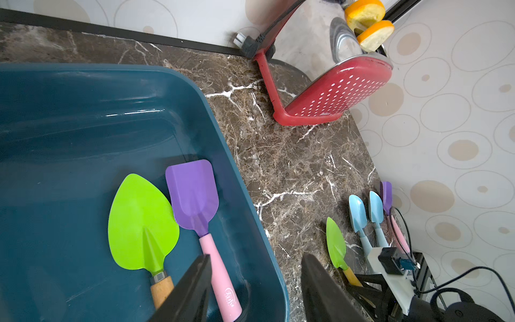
### If you want to line up with the purple shovel at 190,177, is it a left or a right move?
Left for the purple shovel at 190,177.

### Which horizontal and vertical shift centers the end effector on the pink handle at 226,296?
Translate 1.4 inches to the left and 6.2 inches down.

### What's the depth to the pink handle at 226,296?
The pink handle at 226,296 sits about 8.9 inches away.

